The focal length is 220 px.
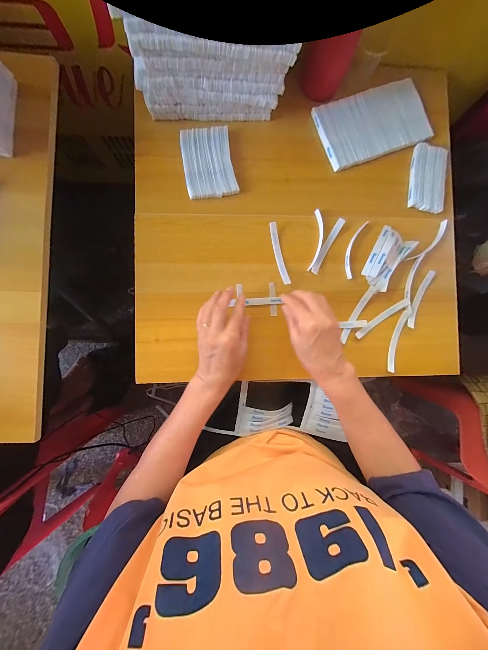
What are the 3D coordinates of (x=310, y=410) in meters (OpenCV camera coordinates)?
(0.127, 0.164, 0.420)

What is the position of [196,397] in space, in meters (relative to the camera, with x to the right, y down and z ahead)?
(-0.072, 0.110, 0.333)

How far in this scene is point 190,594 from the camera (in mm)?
179

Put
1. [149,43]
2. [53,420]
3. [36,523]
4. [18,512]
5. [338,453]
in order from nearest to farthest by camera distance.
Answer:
[149,43]
[338,453]
[18,512]
[36,523]
[53,420]

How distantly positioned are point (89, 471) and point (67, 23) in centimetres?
120.5

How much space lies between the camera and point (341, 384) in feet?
1.012

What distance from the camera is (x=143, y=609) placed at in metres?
0.167

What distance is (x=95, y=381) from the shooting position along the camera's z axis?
0.845 m

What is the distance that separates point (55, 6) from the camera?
0.348m

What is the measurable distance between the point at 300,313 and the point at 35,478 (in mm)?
666

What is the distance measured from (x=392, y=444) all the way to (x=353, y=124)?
0.553 meters

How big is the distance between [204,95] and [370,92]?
314 mm

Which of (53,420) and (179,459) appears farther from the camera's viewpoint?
(53,420)

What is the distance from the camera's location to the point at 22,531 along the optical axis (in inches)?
19.10

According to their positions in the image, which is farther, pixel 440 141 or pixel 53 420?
pixel 53 420

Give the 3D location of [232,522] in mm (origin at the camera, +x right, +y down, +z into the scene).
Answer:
(-12, 200, 222)

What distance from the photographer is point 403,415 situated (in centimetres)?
87.1

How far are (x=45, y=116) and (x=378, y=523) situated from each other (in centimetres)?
69.6

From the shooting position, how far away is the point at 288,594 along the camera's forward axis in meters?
0.171

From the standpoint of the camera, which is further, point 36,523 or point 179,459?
point 36,523

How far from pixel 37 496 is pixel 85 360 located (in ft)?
1.384

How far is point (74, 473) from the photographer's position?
837mm

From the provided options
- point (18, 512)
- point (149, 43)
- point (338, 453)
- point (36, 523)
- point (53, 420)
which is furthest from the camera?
point (53, 420)
